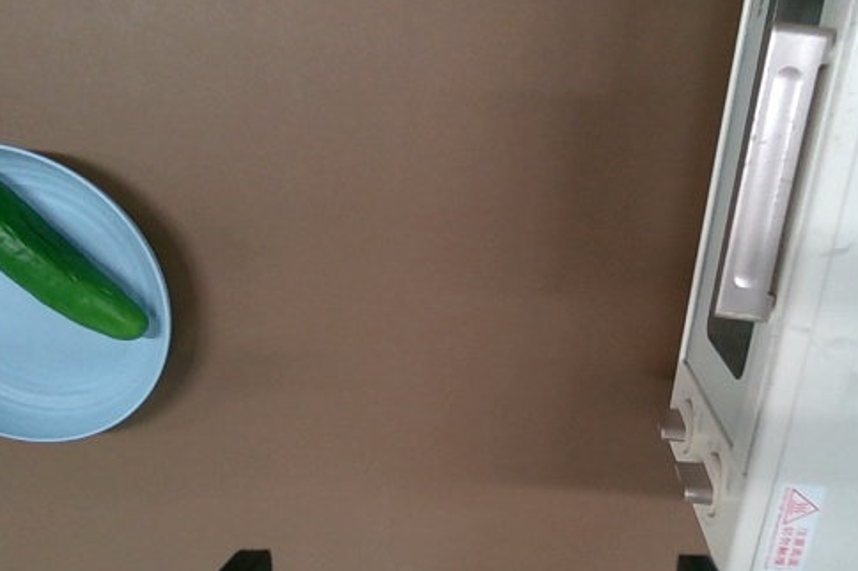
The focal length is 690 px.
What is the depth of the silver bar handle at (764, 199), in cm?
30.1
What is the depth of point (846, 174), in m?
0.29
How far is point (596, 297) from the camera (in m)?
0.52
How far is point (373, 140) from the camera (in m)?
0.48
